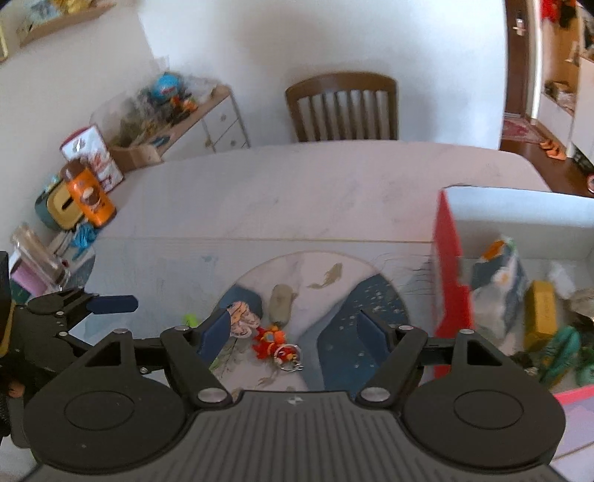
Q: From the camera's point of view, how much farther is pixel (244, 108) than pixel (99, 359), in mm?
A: about 1160 mm
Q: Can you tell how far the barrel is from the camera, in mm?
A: no barrel in this image
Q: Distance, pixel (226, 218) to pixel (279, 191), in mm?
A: about 107 mm
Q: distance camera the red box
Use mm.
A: about 229 mm
